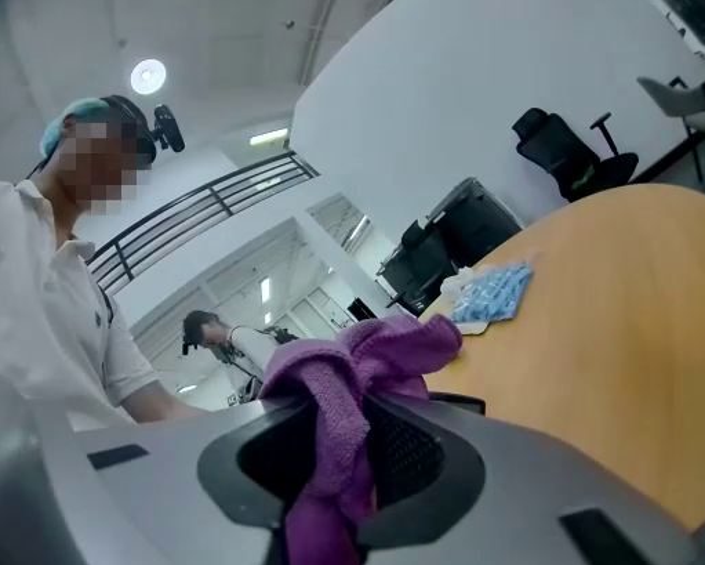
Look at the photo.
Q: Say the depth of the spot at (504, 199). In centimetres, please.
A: 172.8cm from the camera.
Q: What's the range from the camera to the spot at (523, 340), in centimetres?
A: Close to 33.9cm.
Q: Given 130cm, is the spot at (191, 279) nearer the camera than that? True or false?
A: False
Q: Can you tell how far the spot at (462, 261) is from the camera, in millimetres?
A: Approximately 1653mm.
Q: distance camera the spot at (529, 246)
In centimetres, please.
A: It's 58.2cm away.
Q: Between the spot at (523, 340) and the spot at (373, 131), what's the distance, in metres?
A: Roughly 2.631m in a straight line.
